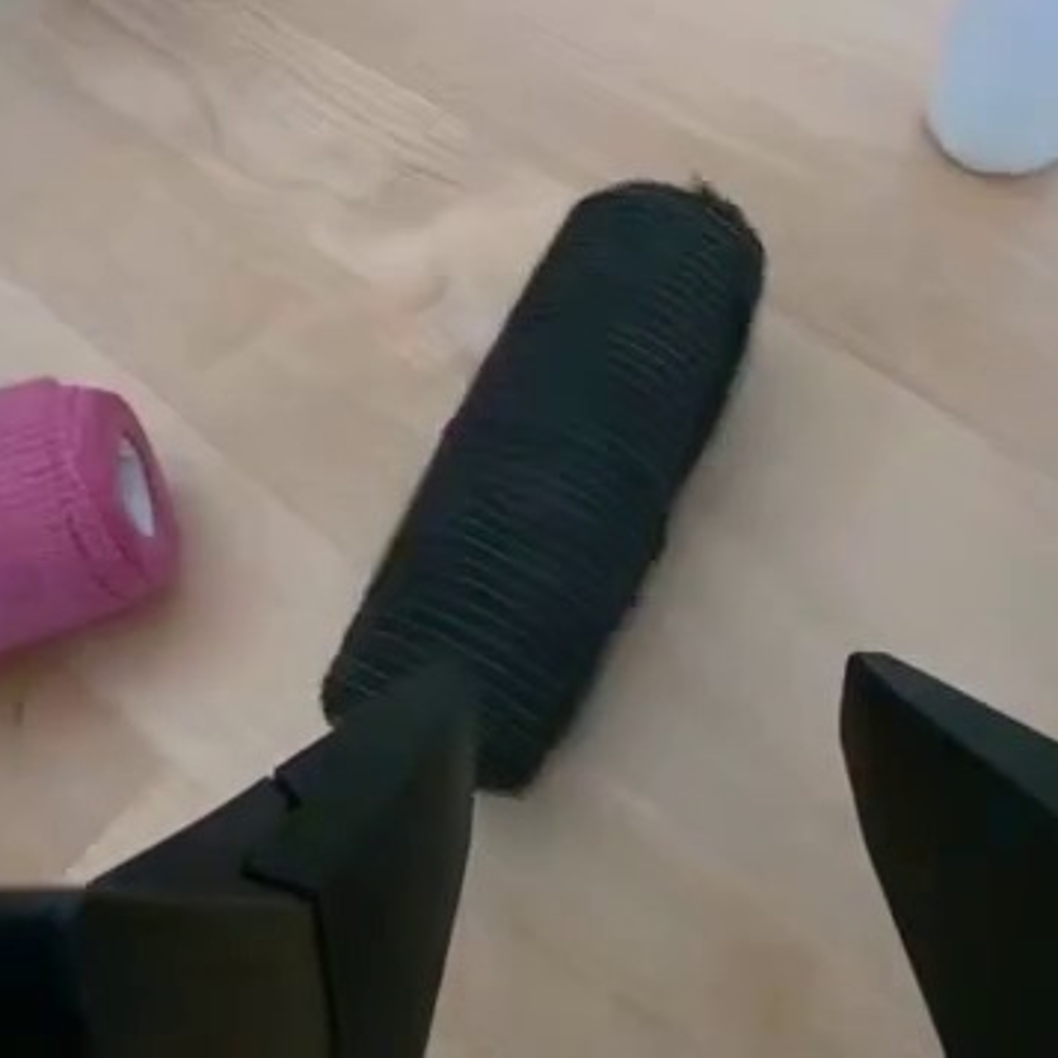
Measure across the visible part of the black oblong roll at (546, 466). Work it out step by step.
Physical span ≈ 3.8 cm
Edge pixels: (452, 421), (665, 525)
Span in the image = sqrt((665 - 452)^2 + (525 - 421)^2) = 237 px
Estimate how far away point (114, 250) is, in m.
0.211
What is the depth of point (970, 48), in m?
0.192
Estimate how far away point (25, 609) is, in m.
0.148
